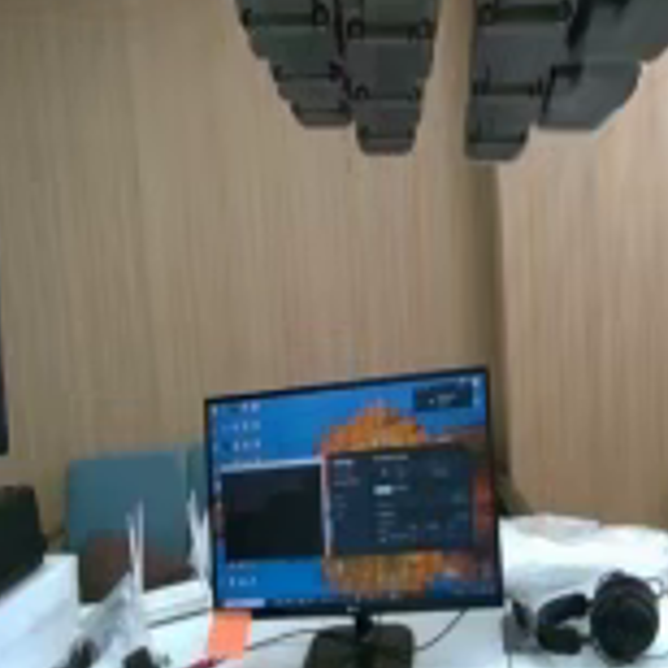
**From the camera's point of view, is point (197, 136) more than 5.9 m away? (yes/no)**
no

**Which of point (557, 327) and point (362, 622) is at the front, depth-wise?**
It's point (362, 622).

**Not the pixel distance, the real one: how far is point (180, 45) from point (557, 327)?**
Around 1.94 m, point to point.

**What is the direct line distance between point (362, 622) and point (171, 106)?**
That's roughly 2.22 m.

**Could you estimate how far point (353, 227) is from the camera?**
It's 2.77 m away.

